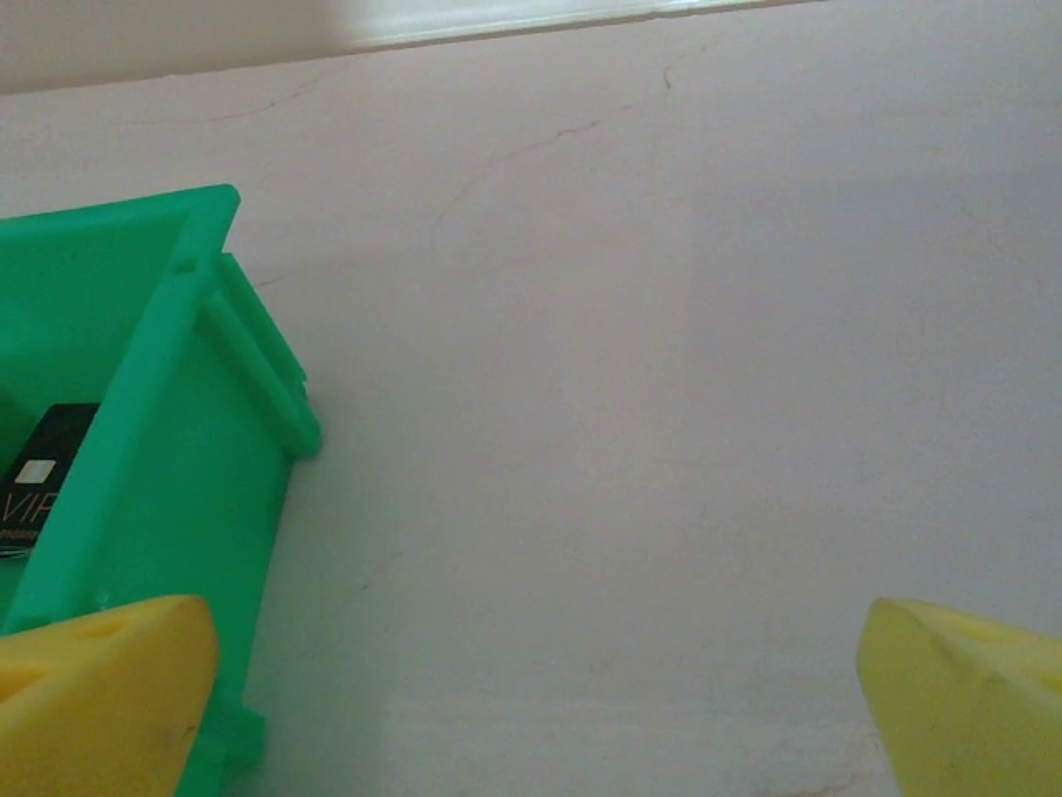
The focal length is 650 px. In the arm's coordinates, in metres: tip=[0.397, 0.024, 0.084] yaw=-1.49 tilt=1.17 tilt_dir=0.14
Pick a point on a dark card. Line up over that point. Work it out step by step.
Dark card: pixel (40, 479)
Going straight down, the gripper lands at: (578, 747)
Gap right in the picture ≈ -0.167 m
Gap up in the picture ≈ 0.077 m
Picture right, in the arm's axes = (cos(yaw), sin(yaw)) = (cos(-1.49), sin(-1.49)) = (0.081, -0.997)
Picture up, in the arm's axes = (-sin(yaw), cos(yaw)) = (0.997, 0.081)
Move = gap right * picture right + gap up * picture up = -0.167 * (0.081, -0.997) + 0.077 * (0.997, 0.081) = (0.063, 0.173) m
Goal = tip + move = (0.397, 0.024) + (0.063, 0.173) = (0.460, 0.197) m
Distance to move = sqrt(0.063^2 + 0.173^2) = 0.184 m
Already lined up (within 0.02 m)? 0.184 >= 0.02, so no
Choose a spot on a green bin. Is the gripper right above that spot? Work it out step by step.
Green bin: pixel (166, 498)
Going straight down, the gripper lands at: (578, 747)
Gap right in the picture ≈ -0.083 m
Gap up in the picture ≈ 0.038 m
Picture right, in the arm's axes = (cos(yaw), sin(yaw)) = (cos(-1.49), sin(-1.49)) = (0.081, -0.997)
Picture up, in the arm's axes = (-sin(yaw), cos(yaw)) = (0.997, 0.081)
Move = gap right * picture right + gap up * picture up = -0.083 * (0.081, -0.997) + 0.038 * (0.997, 0.081) = (0.031, 0.086) m
Goal = tip + move = (0.397, 0.024) + (0.031, 0.086) = (0.428, 0.110) m
Distance to move = sqrt(0.031^2 + 0.086^2) = 0.091 m
Lined up (within 0.02 m)? 0.091 >= 0.02, so no
